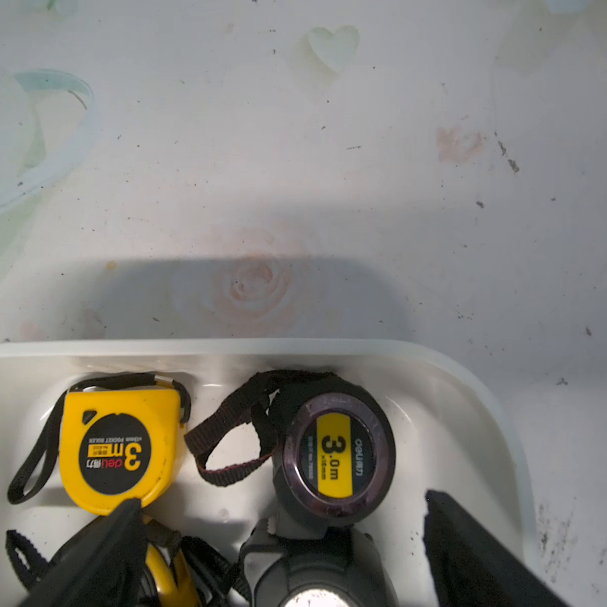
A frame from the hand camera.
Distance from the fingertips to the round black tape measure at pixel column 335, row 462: 2.5 inches.
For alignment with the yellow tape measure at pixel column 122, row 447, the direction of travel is left.
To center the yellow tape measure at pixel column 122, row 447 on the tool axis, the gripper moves 2.9 inches left and 1.6 inches down.
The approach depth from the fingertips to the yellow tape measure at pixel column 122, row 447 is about 2.2 inches.
